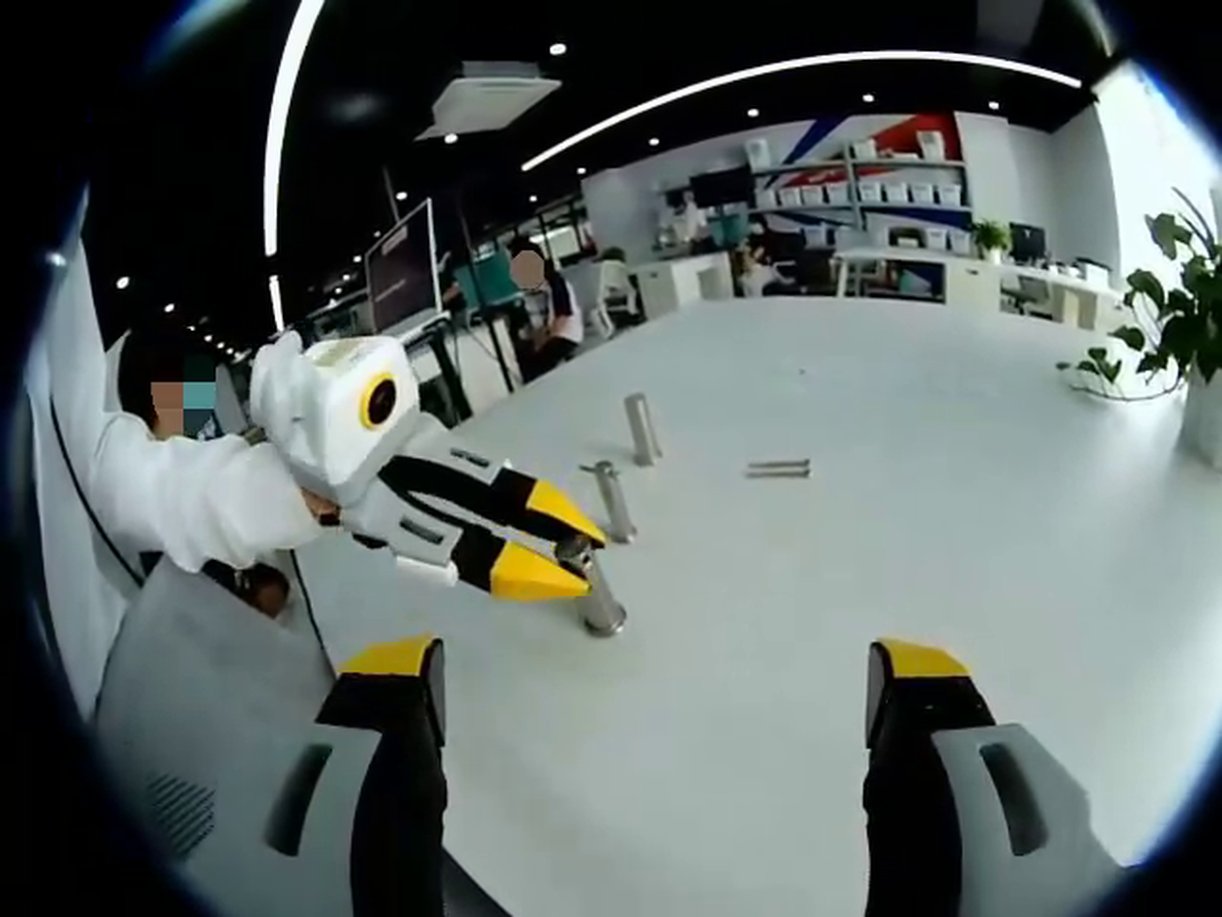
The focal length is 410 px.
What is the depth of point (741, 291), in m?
3.56
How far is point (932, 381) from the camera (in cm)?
39.7
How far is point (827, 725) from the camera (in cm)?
14.3
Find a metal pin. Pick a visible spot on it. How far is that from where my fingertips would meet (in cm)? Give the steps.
Where the fingertips would meet: pixel (646, 653), depth ~ 12.5 cm
Metal pin: pixel (646, 447), depth ~ 37.3 cm
Ahead = object depth - fingertip depth = 37.3 - 12.5 = 24.8 cm
Right of the fingertips ~ 0.6 cm
Down from the fingertips ~ -8.0 cm
Straight-line distance = sqrt(ahead**2 + right**2 + down**2) = sqrt(24.8**2 + 0.6**2 + (-8.0)**2) = 26.1 cm
